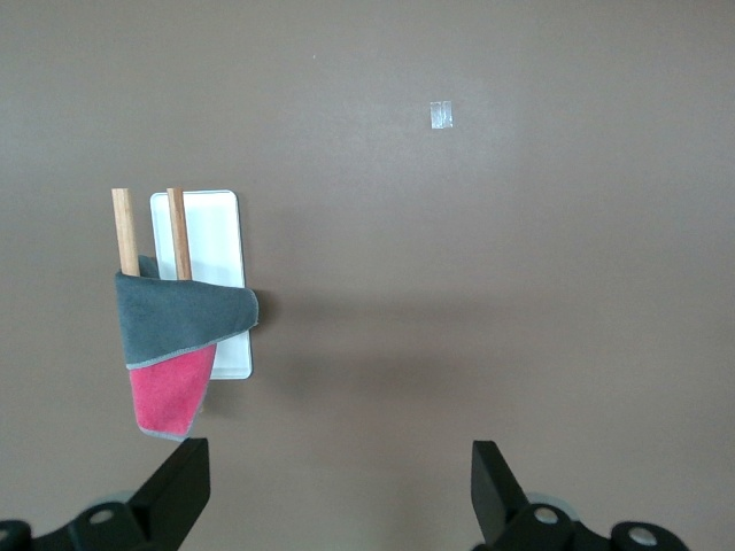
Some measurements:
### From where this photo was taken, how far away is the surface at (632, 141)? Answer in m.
0.515 metres

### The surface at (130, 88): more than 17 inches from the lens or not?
yep

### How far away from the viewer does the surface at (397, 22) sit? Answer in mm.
505 millimetres

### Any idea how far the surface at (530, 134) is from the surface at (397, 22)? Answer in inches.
7.9 inches

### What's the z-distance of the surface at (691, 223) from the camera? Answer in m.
0.527 metres

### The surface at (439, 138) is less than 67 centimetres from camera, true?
yep

